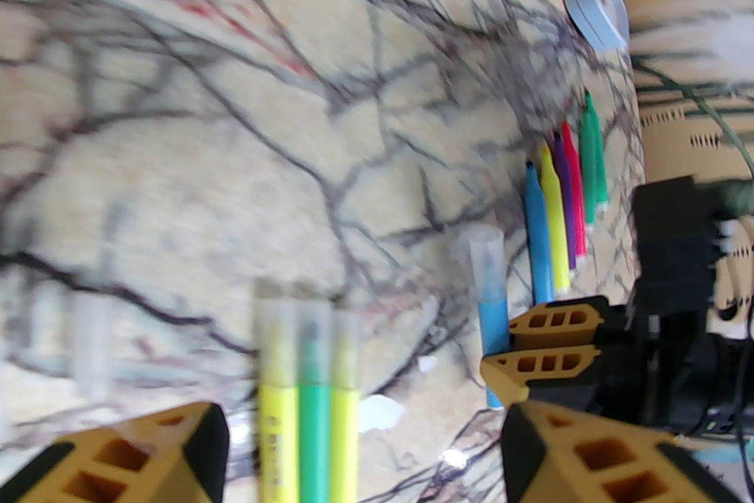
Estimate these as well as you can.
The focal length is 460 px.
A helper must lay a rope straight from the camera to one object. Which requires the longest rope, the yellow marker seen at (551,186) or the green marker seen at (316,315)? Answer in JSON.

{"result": "the yellow marker"}

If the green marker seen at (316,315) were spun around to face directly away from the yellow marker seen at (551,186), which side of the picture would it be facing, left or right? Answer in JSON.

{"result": "left"}

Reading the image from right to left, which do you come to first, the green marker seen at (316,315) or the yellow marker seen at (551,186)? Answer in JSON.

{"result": "the yellow marker"}

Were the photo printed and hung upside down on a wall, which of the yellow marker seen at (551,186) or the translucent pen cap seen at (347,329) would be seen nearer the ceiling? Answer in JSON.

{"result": "the translucent pen cap"}

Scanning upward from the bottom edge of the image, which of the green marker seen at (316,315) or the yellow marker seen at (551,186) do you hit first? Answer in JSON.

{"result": "the green marker"}

